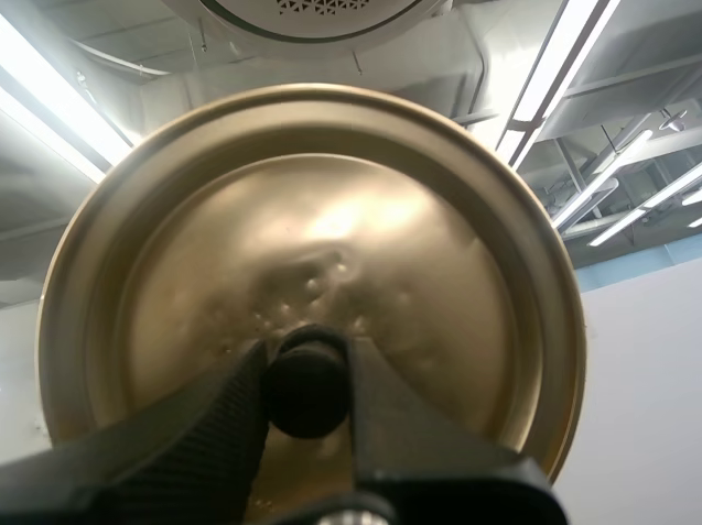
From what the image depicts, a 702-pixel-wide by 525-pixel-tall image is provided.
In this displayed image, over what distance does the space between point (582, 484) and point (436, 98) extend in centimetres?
187.0

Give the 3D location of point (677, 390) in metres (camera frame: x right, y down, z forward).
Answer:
(0.366, 0.144, 0.470)

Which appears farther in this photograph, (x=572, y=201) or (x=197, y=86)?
(x=572, y=201)

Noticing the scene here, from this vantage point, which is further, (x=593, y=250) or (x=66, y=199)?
(x=593, y=250)

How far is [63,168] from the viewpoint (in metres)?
2.06

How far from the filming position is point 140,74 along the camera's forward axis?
1950 mm

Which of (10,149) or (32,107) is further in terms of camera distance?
(10,149)

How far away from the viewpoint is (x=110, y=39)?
70.45 inches

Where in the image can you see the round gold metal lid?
[331,229]

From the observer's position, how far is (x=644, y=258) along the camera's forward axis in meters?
4.84

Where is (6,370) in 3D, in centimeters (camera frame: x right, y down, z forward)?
(-244.7, 76.7, 306.5)

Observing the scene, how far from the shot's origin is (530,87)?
1.77 meters

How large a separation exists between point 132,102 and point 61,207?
786 millimetres

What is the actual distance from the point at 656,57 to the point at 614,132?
129.3cm

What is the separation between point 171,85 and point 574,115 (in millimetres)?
2127

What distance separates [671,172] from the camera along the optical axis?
4.12 meters

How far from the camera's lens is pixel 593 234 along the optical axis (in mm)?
4575

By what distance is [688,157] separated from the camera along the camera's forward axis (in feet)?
13.17
